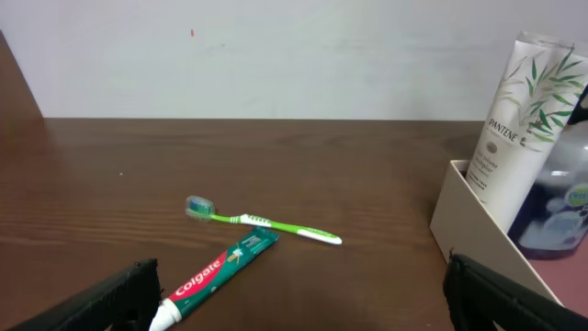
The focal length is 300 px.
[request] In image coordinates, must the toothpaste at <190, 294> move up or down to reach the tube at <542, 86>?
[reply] Up.
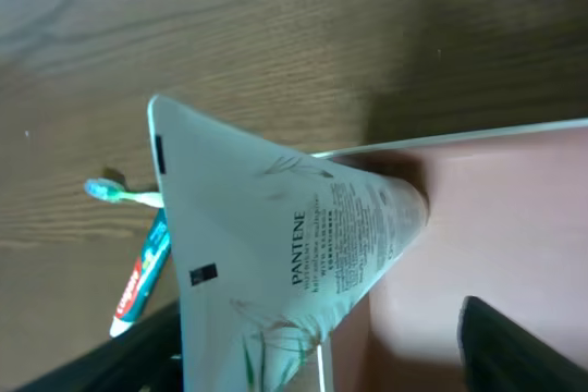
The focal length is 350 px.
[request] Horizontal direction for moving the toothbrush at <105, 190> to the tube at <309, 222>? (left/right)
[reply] Right.
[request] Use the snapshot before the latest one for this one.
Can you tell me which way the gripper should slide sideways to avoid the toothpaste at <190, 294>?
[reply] Right.
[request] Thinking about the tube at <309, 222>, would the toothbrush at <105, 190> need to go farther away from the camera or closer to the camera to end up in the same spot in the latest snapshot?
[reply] Closer.
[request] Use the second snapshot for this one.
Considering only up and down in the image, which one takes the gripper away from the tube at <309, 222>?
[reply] Down.
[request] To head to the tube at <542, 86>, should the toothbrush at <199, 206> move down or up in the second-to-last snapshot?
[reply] Up.
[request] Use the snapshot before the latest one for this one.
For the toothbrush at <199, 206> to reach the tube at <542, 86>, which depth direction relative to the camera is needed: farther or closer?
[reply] Closer.
